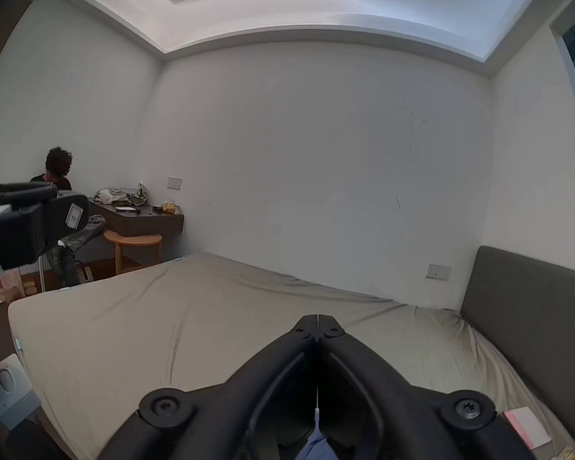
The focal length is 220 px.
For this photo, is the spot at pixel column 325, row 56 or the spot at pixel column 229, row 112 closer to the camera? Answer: The spot at pixel column 325, row 56
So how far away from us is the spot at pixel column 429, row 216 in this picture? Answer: 121 cm
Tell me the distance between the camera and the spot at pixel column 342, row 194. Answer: 138 cm
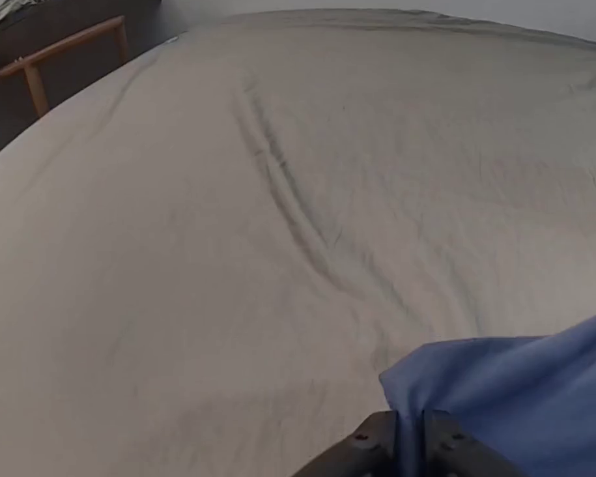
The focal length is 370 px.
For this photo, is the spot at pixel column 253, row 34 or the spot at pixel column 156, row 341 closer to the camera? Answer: The spot at pixel column 156, row 341
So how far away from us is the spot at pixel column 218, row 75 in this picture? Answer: 60 cm
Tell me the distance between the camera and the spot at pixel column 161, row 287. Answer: 25 cm
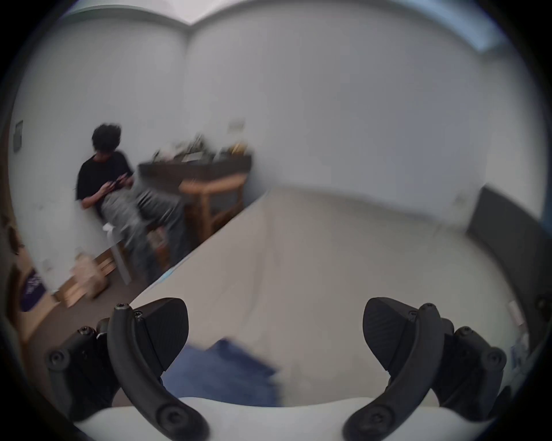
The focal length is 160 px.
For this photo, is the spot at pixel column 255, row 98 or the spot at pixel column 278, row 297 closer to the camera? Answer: The spot at pixel column 278, row 297
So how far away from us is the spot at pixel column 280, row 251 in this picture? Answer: 63 cm
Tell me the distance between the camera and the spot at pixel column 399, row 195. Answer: 107 cm
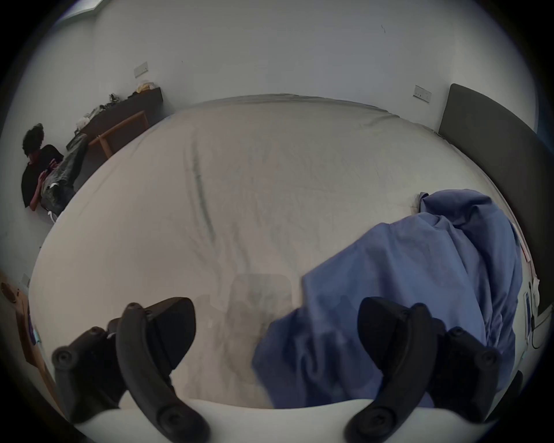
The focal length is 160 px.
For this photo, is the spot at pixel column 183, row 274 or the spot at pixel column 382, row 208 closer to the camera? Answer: The spot at pixel column 183, row 274
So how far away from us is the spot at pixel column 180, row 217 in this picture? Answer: 19 cm
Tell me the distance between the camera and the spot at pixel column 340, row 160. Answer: 27 cm
